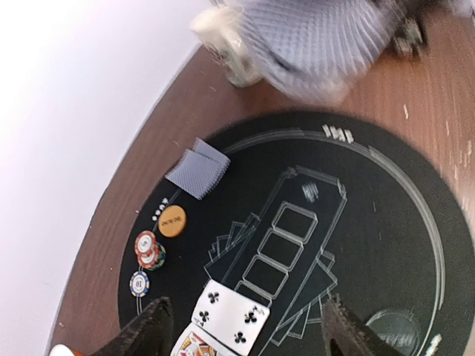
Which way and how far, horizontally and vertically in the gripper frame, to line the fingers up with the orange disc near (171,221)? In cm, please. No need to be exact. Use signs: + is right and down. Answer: (-11, 11)
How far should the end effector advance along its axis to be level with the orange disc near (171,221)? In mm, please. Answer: 235
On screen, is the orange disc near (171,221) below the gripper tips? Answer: no
